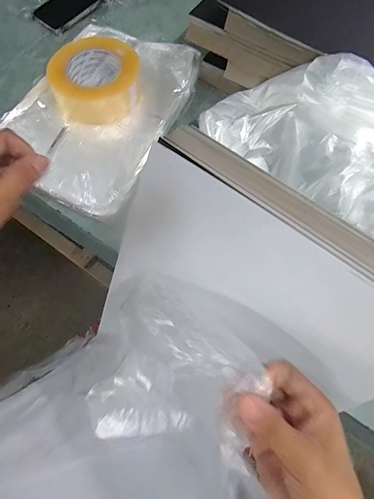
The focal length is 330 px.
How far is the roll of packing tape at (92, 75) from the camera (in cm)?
49.4
